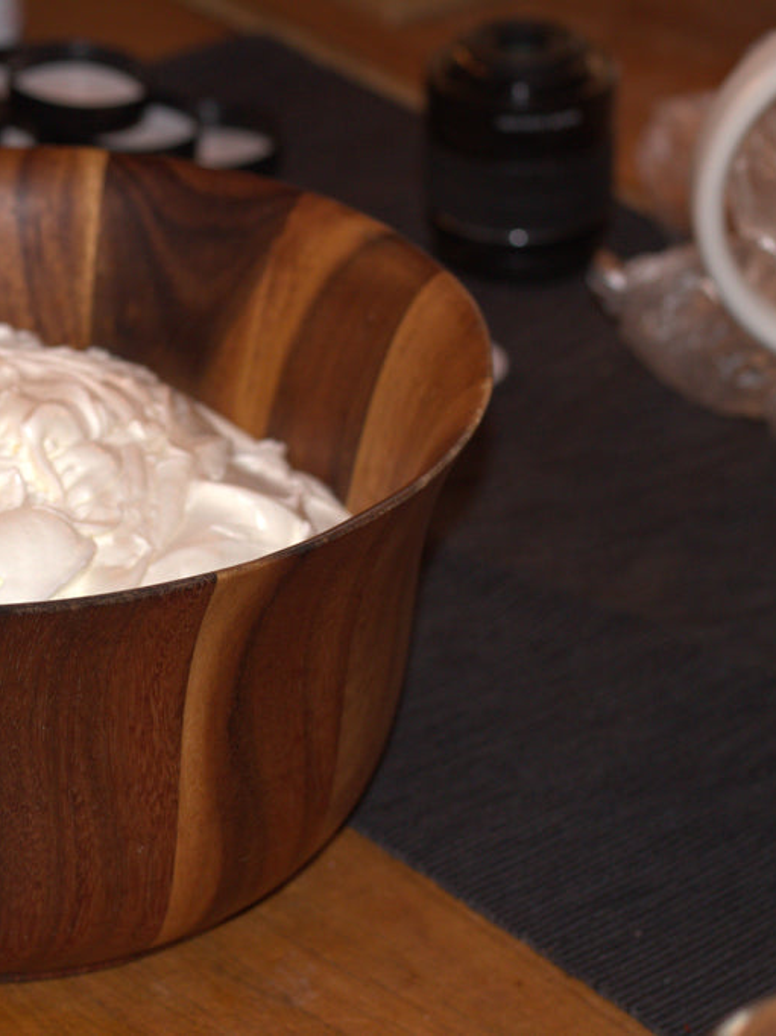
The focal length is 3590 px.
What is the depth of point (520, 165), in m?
1.261
